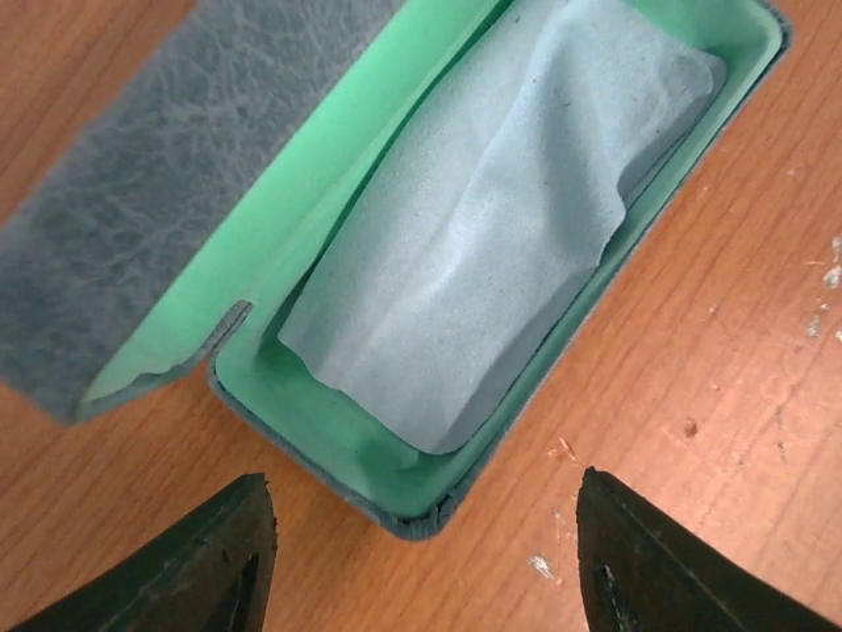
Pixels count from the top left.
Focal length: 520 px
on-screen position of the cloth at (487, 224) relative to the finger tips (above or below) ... above
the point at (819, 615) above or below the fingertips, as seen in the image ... below
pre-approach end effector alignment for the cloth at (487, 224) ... right: 2 cm, up: 4 cm
